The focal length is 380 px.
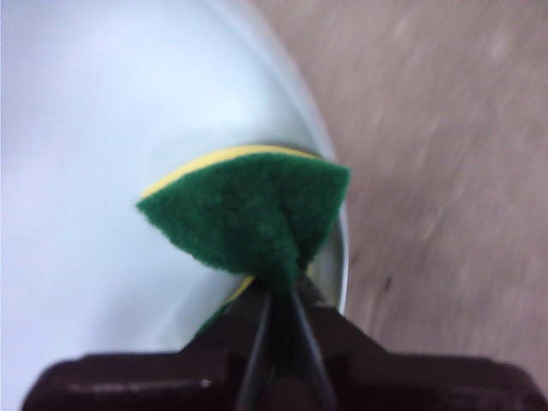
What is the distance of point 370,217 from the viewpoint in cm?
23.9

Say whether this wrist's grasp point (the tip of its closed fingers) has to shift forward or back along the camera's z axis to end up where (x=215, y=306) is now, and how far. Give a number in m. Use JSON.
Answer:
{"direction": "forward", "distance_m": 0.078}

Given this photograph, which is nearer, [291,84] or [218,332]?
[218,332]

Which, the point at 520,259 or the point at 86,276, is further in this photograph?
the point at 520,259

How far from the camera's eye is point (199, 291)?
0.21 m

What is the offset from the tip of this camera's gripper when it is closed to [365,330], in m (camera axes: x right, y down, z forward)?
(0.049, 0.047, 0.089)

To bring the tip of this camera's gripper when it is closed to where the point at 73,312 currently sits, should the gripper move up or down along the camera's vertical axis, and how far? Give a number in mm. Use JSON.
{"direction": "down", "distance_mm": 30}

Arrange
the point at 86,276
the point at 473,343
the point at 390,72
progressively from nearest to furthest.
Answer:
the point at 86,276, the point at 473,343, the point at 390,72

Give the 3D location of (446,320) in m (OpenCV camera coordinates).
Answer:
(0.099, 0.070, 0.232)

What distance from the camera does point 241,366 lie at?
0.232 ft

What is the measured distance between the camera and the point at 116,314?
20.5 cm

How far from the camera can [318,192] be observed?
0.13 m

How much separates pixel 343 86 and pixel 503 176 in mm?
124

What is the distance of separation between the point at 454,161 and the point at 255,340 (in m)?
0.22

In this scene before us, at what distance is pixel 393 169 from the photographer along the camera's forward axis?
24.9 centimetres

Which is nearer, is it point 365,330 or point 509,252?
point 365,330

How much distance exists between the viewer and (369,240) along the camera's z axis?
0.24m

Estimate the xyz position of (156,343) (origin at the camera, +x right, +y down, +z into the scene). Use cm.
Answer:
(-6.6, 7.4, 20.5)

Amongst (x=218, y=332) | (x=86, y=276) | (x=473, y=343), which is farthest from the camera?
(x=473, y=343)

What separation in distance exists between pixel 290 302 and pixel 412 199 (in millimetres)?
164

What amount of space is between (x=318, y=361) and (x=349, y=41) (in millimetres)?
237

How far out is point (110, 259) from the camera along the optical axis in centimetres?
20.8

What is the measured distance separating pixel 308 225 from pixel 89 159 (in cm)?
14.7

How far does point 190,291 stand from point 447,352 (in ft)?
0.50

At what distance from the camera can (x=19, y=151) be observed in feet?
0.69

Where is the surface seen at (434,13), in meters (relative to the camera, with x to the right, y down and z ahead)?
(0.110, -0.138, 0.279)

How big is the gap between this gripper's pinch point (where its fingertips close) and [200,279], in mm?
93
